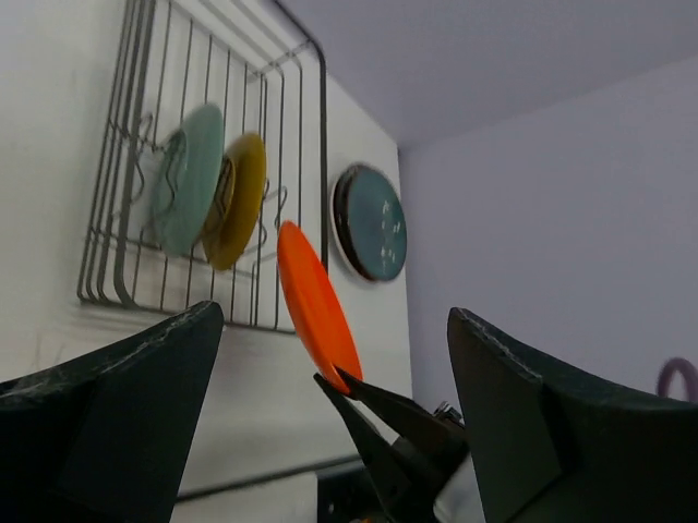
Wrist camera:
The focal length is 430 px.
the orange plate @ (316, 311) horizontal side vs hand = left
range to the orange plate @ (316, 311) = 31.1 cm
